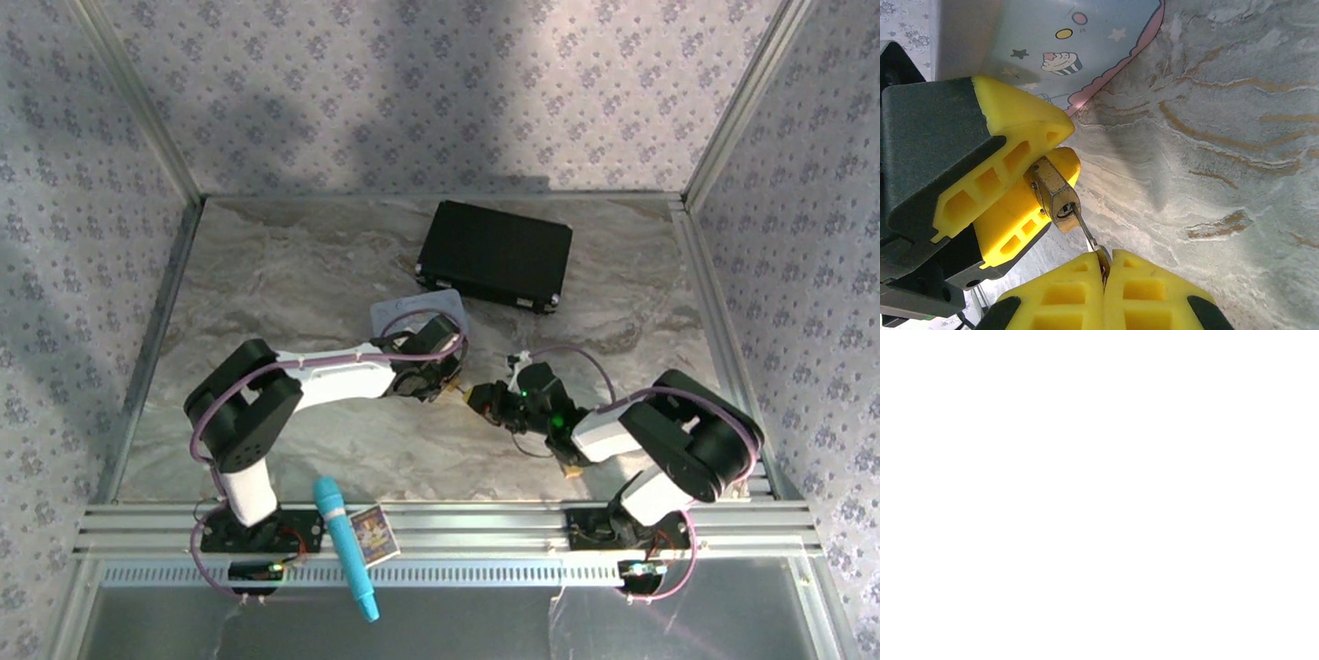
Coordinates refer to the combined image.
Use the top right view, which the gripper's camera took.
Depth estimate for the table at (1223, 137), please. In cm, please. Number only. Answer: 8.3
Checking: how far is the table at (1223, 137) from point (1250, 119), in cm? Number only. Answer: 1.0
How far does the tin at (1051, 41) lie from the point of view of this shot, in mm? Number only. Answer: 96
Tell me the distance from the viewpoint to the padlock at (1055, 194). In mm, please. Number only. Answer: 95
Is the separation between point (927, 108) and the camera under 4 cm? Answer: Nope
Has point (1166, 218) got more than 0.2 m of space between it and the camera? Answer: Nope
